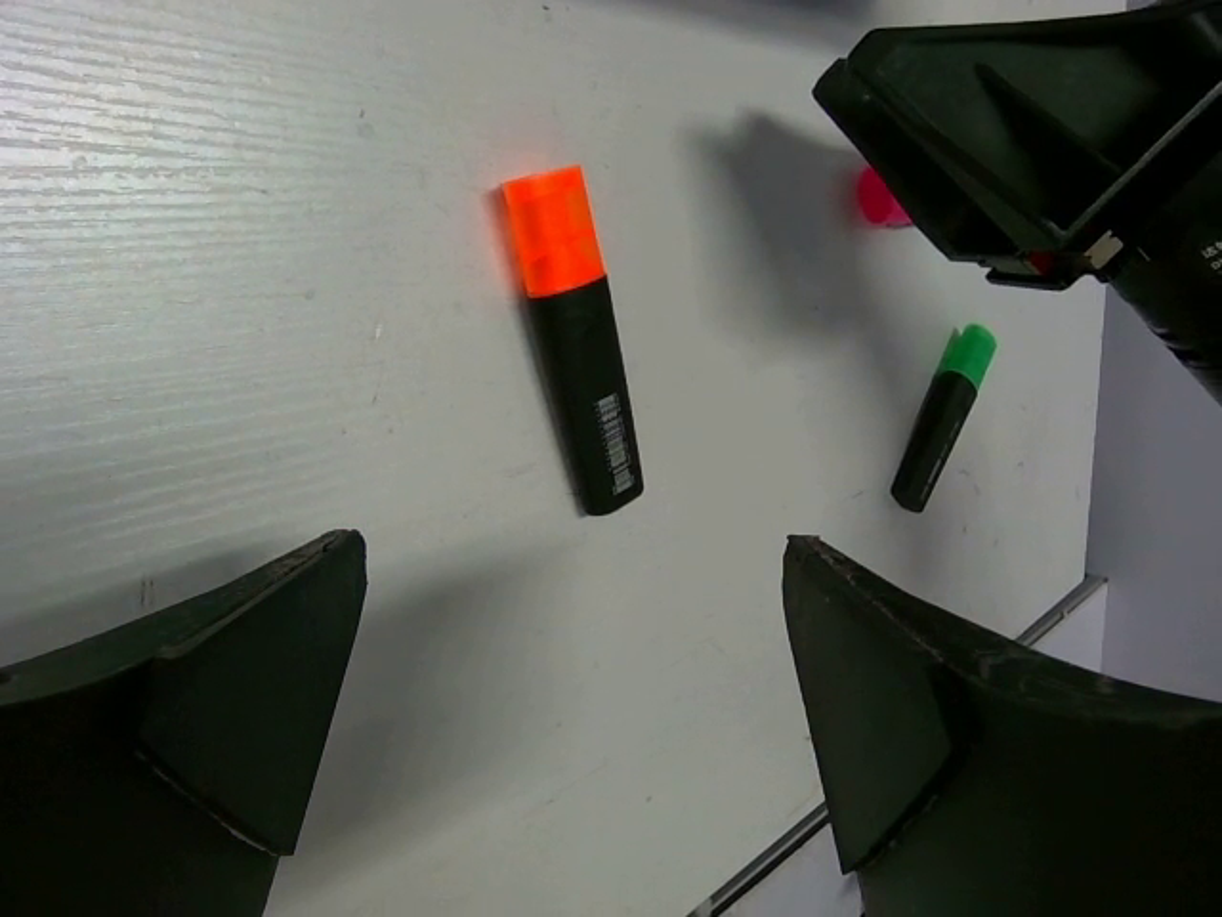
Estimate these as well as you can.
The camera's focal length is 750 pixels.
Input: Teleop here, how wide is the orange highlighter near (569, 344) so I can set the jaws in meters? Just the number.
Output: 0.024
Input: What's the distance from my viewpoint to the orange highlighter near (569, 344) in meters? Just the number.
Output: 0.220
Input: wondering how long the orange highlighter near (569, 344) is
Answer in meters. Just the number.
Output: 0.103
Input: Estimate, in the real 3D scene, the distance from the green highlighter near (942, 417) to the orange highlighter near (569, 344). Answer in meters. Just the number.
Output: 0.250
